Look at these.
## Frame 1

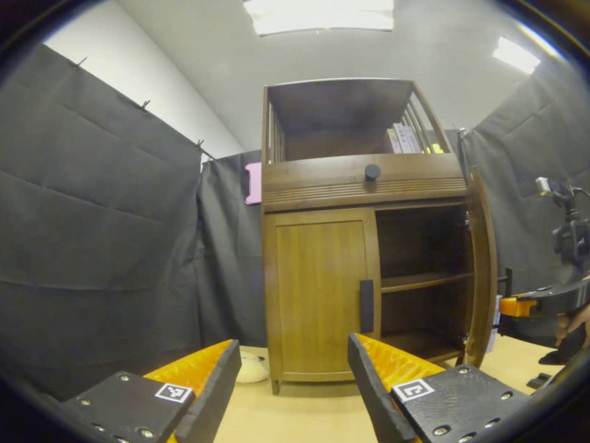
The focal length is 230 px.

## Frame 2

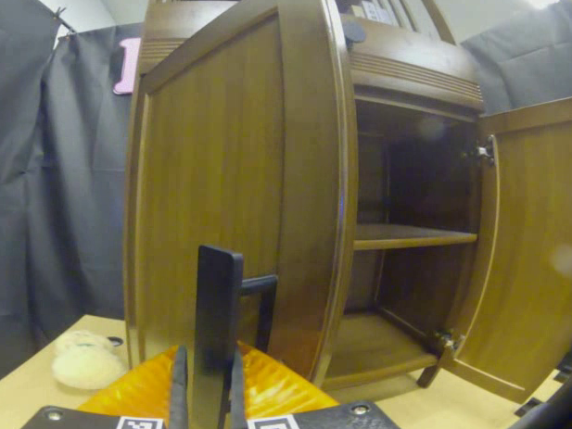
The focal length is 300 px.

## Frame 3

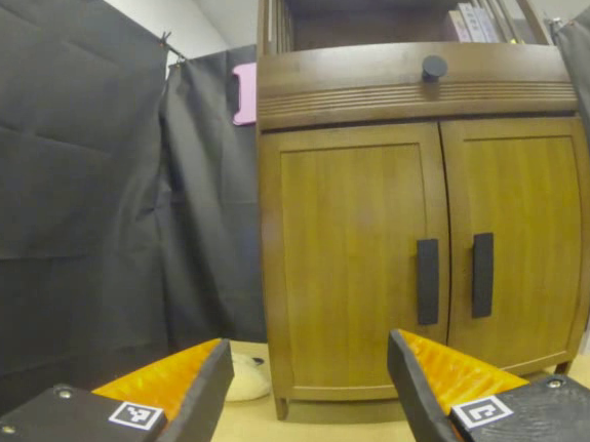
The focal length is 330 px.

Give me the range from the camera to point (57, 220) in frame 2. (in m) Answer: about 0.765 meters
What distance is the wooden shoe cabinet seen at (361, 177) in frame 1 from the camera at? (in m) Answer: about 0.478 meters
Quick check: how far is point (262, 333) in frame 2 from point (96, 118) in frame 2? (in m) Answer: about 0.965 meters
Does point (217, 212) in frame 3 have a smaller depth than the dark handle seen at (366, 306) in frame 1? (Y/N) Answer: N
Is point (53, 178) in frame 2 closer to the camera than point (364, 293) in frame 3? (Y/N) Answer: N
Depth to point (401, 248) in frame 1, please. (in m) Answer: about 0.762 meters
